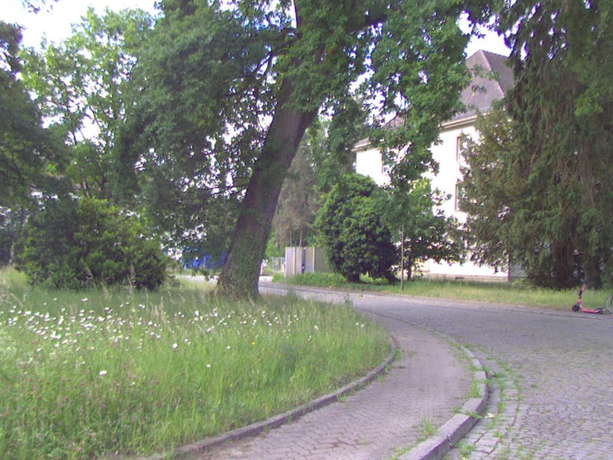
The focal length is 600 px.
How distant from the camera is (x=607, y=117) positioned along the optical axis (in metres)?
28.6

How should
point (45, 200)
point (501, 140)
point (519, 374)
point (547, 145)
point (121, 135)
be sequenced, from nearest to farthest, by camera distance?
point (519, 374) → point (121, 135) → point (45, 200) → point (547, 145) → point (501, 140)

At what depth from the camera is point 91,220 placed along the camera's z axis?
21.8 m

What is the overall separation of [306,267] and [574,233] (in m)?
21.1

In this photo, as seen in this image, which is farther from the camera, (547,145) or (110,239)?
(547,145)

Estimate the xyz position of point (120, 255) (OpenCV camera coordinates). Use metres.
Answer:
(-7.14, 0.92, 22.17)

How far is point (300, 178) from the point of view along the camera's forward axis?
53.7ft

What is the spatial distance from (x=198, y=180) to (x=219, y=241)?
3.02m

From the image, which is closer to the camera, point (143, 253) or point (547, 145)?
point (143, 253)

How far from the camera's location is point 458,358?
10107mm

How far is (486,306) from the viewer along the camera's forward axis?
24472 mm

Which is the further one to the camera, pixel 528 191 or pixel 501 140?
pixel 501 140

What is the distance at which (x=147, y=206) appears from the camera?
16601mm

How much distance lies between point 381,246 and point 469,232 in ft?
15.7

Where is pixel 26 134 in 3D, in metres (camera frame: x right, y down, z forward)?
(-8.51, -2.80, 17.33)

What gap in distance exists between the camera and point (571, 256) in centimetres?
3239

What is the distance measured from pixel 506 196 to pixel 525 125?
3.31 m

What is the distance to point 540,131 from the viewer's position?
30.1 m

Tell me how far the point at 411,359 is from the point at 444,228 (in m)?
27.4

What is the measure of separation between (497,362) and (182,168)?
1057 cm

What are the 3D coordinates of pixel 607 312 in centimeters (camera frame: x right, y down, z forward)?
(1036, 284, 2238)

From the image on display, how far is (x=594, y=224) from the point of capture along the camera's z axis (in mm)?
27961

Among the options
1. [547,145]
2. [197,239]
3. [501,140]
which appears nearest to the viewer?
[197,239]
